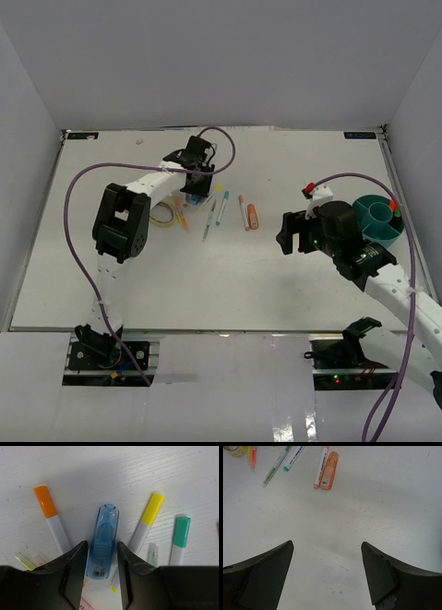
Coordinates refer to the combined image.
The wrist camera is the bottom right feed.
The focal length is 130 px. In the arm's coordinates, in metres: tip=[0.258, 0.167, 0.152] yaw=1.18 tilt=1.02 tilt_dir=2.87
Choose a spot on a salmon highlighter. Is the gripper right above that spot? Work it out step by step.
Salmon highlighter: at (328, 469)
Where the gripper would land: (342, 545)
Gap right in the image ~ -0.025 m
Gap up in the image ~ 0.161 m
Image right, in the arm's axes = (cos(yaw), sin(yaw)) = (cos(1.18), sin(1.18)) = (0.381, 0.925)
Image up, in the arm's axes = (-sin(yaw), cos(yaw)) = (-0.925, 0.381)
Move = gap right * image right + gap up * image up = -0.025 * (0.381, 0.925) + 0.161 * (-0.925, 0.381) = (-0.158, 0.038) m
Goal = tip + move = (0.258, 0.167) + (-0.158, 0.038) = (0.100, 0.205) m
Length of the move = sqrt((-0.158)**2 + 0.038**2) = 0.163 m
Lined up (within 0.02 m)? 0.163 >= 0.02, so no
